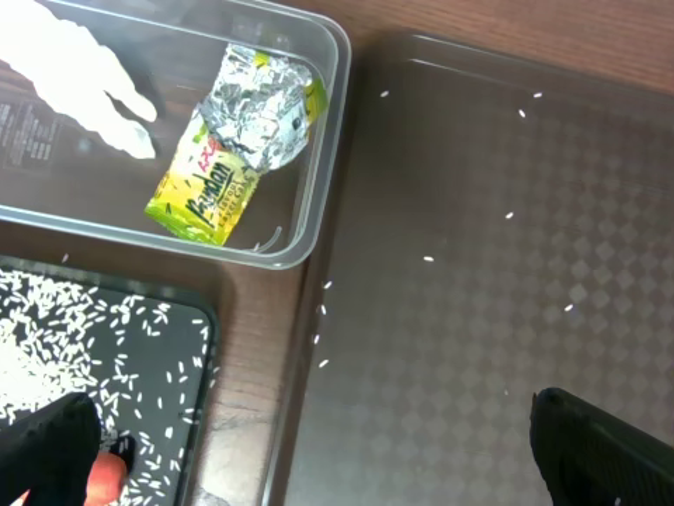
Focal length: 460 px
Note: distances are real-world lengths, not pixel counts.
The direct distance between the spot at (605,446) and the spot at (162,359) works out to 263 millimetres.
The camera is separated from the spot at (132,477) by 272 millimetres.
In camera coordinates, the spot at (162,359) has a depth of 284 millimetres.
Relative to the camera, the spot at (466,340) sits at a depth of 314 millimetres.
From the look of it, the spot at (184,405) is 282 millimetres from the camera.
